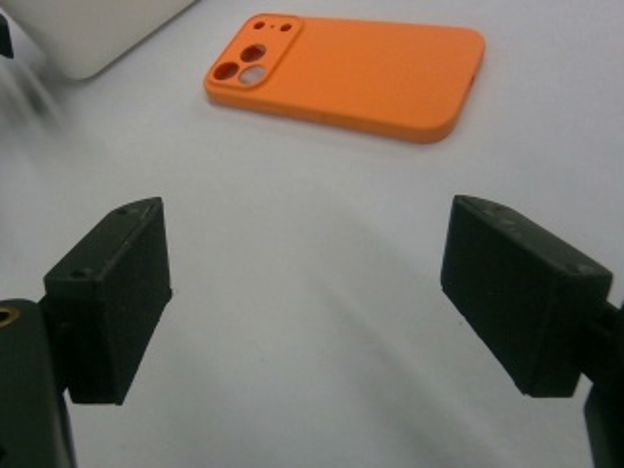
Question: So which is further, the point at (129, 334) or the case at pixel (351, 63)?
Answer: the case at pixel (351, 63)

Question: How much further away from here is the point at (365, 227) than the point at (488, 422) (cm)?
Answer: 4.9 cm

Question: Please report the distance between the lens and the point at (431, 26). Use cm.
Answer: 23.8 cm

